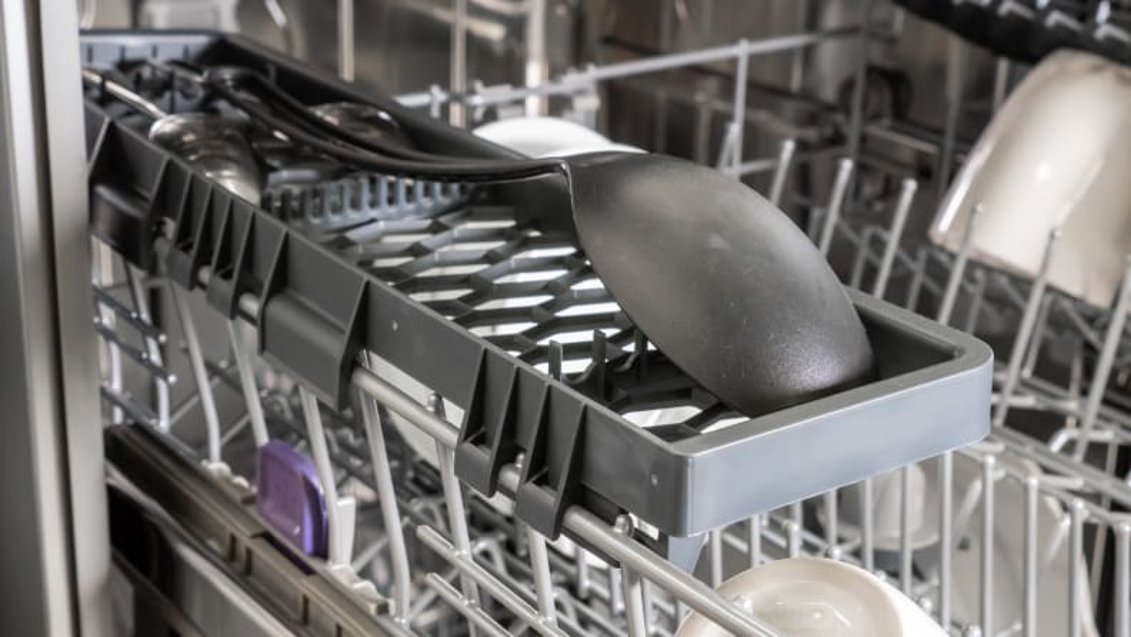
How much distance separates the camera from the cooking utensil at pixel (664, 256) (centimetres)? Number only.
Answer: 79.7
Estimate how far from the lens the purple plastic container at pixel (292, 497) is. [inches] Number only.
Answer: 38.7
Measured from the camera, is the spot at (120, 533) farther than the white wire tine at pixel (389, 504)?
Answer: yes
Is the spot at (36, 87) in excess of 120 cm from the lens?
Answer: no
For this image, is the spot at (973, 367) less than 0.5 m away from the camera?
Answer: no
